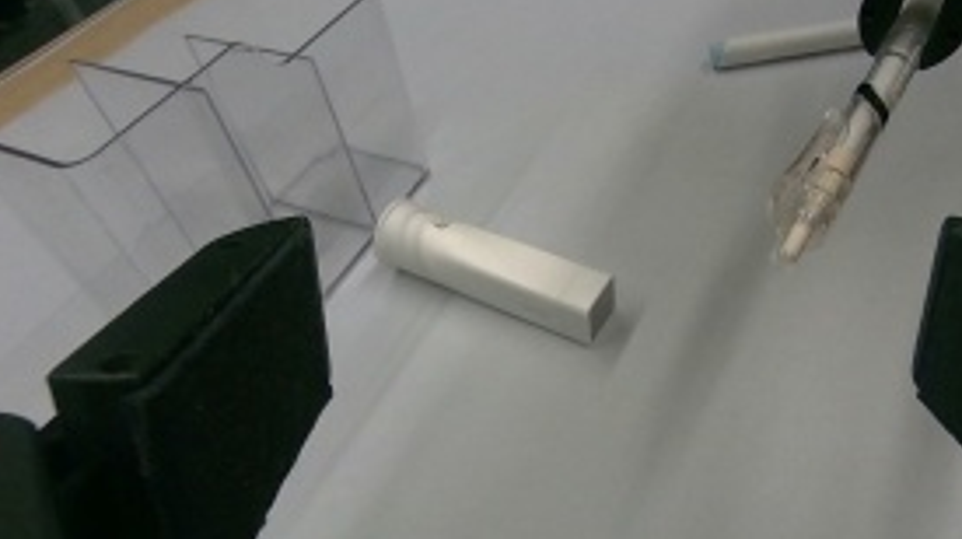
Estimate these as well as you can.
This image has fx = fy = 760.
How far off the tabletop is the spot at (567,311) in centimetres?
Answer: around 1.6 cm
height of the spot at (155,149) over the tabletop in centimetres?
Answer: around 9.2 cm
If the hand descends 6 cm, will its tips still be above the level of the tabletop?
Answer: yes
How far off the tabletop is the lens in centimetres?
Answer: around 20.6 cm
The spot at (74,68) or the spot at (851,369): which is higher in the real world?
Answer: the spot at (74,68)
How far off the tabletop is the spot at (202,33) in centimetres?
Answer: around 7.8 cm
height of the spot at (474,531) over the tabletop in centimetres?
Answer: around 0.0 cm
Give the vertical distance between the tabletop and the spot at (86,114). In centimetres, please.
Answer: around 8.1 cm
